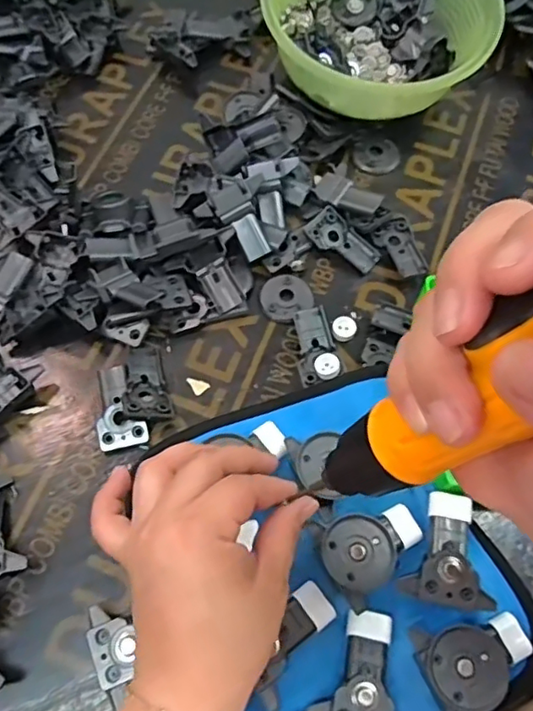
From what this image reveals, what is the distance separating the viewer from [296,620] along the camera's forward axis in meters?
0.334

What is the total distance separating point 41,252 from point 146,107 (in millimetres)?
176

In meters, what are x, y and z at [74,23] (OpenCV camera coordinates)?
(-0.178, -0.306, 0.544)

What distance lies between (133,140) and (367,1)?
244mm

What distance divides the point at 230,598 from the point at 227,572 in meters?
0.010

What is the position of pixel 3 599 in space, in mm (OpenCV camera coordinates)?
(-160, 149, 345)

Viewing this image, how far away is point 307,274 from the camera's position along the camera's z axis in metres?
0.458

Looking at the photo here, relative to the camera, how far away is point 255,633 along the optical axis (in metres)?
0.244

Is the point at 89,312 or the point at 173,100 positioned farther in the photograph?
the point at 173,100

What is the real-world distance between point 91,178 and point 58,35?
0.495ft

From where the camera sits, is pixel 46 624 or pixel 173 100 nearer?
pixel 46 624

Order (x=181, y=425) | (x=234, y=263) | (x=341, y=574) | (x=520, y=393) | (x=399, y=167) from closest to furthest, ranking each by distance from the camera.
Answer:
(x=520, y=393) → (x=341, y=574) → (x=181, y=425) → (x=234, y=263) → (x=399, y=167)

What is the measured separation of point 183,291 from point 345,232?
13.9cm

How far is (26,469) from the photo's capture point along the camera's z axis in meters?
0.381

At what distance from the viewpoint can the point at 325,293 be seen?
0.452 meters

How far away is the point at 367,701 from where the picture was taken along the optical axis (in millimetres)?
309

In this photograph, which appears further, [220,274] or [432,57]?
[432,57]

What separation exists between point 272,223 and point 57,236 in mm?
167

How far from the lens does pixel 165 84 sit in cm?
53.9

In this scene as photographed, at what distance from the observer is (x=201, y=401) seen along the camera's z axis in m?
0.408

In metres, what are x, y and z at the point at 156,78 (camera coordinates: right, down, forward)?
(-0.101, -0.254, 0.542)

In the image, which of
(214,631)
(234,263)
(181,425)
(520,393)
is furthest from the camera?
(234,263)

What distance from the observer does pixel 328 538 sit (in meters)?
0.343
